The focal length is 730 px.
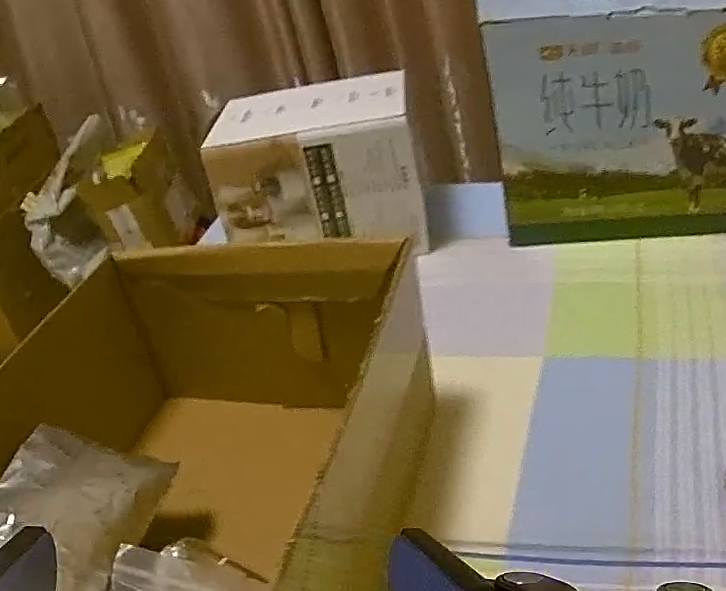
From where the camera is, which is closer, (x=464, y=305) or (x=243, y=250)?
(x=243, y=250)

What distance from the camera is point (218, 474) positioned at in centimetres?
47.7

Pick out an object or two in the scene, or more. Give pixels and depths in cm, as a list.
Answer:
- table [674, 313]: 53.9 cm

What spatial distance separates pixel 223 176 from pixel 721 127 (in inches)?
17.06

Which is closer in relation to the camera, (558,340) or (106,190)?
(558,340)

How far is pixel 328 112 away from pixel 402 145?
0.254 feet

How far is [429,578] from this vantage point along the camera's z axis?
0.364 feet

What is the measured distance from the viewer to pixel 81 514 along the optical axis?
1.123 ft

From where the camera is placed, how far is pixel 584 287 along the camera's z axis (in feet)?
1.929

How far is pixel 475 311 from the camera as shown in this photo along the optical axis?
587 millimetres

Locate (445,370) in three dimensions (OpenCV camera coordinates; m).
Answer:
(0.060, 0.053, 0.533)

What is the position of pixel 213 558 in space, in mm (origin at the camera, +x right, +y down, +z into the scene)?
(-64, 117, 312)

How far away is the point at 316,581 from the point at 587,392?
27.9 cm

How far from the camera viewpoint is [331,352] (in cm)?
48.6

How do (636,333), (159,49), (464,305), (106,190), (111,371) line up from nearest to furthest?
(111,371) → (636,333) → (464,305) → (106,190) → (159,49)

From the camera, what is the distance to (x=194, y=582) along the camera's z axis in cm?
29.0

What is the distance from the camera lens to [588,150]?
597 millimetres

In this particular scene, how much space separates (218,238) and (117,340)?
0.954 feet
